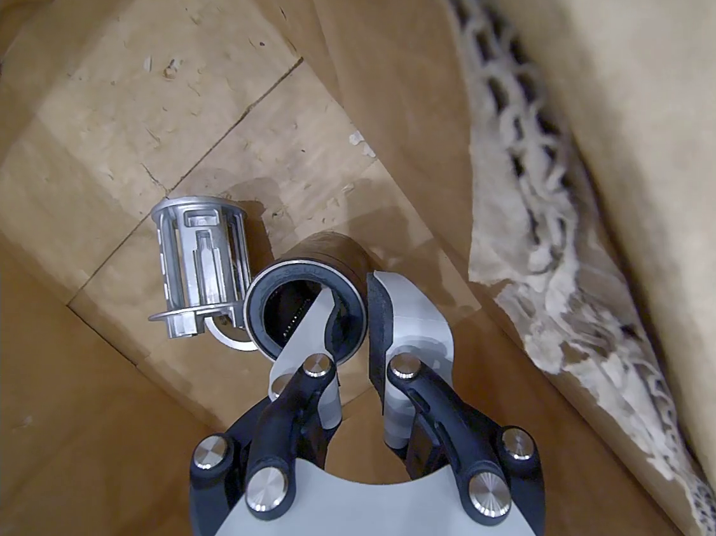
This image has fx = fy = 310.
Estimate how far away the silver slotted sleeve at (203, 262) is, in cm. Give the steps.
Real span ≈ 6.6 cm
Edges: (203, 196), (203, 331)
Span in pixels = 331 − 196 = 135 px
Distance = focal length × real span ÷ span in pixels = 310 × 6.6 ÷ 135 = 15.2 cm
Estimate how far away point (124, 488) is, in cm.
16.1
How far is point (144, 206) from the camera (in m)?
0.175
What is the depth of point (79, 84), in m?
0.150
